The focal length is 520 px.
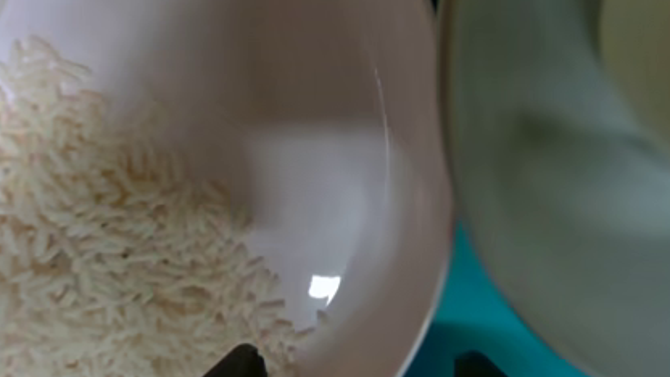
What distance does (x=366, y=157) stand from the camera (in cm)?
11.3

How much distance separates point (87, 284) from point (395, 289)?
7.2 centimetres

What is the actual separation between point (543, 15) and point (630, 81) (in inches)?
0.93

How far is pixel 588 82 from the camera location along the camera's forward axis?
10.4 centimetres

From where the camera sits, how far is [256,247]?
0.404ft

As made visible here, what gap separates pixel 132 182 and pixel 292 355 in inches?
2.21

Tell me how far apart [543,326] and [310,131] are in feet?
0.196

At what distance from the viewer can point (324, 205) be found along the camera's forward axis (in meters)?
0.118

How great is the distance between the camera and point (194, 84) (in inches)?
4.40

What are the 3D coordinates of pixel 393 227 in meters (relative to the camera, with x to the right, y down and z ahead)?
(0.013, 0.009, 0.116)

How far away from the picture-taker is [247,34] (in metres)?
0.107

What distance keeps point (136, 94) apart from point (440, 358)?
0.320 feet

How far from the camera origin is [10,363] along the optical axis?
13.3 centimetres

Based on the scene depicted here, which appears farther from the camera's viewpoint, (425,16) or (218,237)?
(218,237)

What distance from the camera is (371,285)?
0.121 meters

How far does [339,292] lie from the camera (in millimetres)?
125

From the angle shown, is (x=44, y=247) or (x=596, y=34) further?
(x=44, y=247)

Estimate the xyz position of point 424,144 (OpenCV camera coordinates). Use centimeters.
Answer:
(1.8, -0.9, 10.7)

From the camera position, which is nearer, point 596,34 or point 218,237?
point 596,34

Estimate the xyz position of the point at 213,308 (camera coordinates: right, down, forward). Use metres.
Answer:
(-0.029, 0.029, 0.126)
